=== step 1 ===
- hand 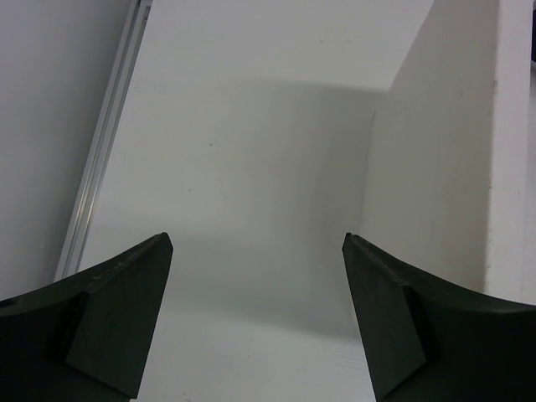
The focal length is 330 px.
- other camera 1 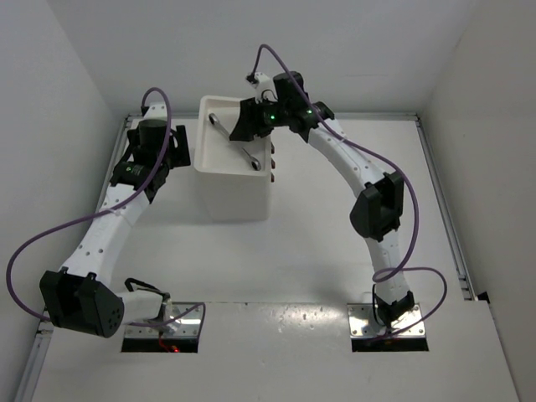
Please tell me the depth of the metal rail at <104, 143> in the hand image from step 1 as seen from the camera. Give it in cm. 46.4 centimeters
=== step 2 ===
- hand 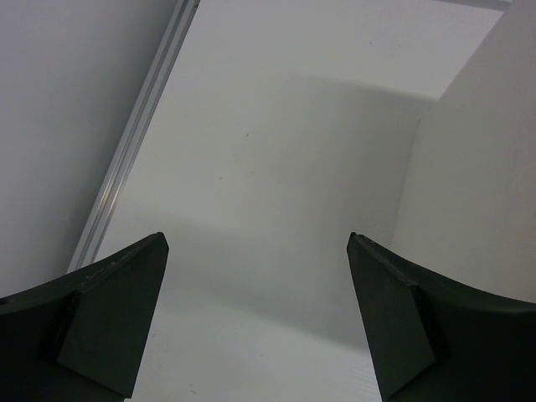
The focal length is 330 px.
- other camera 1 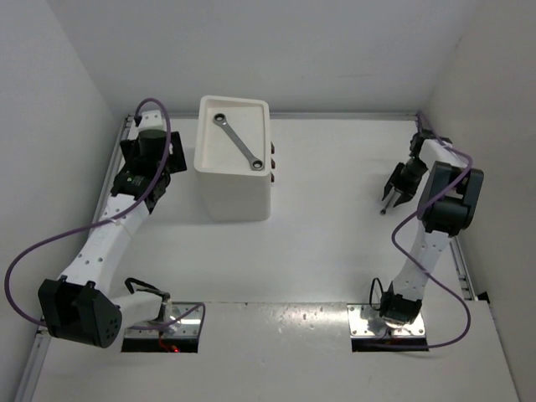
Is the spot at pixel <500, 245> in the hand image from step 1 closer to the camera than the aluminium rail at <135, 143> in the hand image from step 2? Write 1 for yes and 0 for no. 1
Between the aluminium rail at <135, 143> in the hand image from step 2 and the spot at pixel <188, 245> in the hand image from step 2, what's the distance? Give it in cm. 17.0 centimeters
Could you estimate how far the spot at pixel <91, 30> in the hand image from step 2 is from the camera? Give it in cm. 43.3 centimeters
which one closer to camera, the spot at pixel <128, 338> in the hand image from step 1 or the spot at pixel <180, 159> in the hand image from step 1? The spot at pixel <128, 338> in the hand image from step 1
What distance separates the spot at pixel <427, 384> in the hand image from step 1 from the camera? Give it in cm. 7.5 centimeters
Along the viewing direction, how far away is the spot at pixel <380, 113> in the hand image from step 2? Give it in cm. 40.5 centimeters
